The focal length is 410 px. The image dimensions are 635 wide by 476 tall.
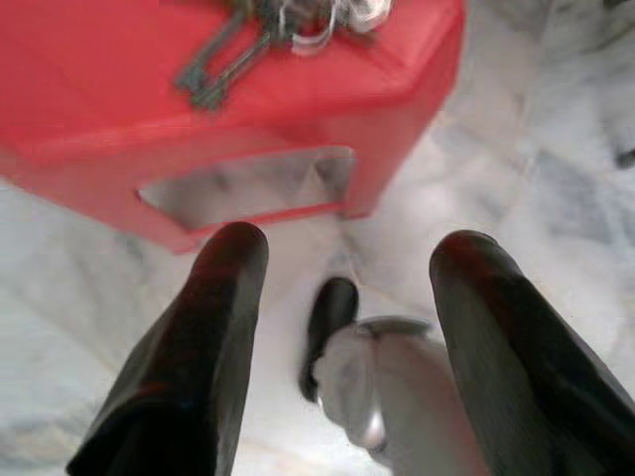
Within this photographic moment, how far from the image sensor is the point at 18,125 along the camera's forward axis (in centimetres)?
18.3

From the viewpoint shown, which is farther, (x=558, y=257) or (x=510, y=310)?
(x=558, y=257)

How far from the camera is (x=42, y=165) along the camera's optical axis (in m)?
0.20

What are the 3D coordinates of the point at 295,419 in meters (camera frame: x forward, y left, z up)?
(0.625, 0.037, -0.288)

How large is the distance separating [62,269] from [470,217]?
649 mm

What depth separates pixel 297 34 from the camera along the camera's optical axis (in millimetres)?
195

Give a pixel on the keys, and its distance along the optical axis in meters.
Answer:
(269, 25), 0.193 meters

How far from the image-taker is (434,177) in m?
0.66

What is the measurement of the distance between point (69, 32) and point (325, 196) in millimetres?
477

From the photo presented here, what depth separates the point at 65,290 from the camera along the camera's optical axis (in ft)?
2.02

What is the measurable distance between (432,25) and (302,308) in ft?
1.61

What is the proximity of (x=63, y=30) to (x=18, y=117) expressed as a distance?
0.04 metres

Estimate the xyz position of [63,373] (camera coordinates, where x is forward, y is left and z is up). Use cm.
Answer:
(61.3, 38.9, -21.2)

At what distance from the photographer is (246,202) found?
0.63 m

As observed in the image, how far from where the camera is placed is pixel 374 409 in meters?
0.25

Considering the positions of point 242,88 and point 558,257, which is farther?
point 558,257

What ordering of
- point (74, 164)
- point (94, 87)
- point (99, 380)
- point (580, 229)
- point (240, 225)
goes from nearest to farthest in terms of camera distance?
point (240, 225) → point (94, 87) → point (74, 164) → point (99, 380) → point (580, 229)

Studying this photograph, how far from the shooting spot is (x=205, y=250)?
0.09m
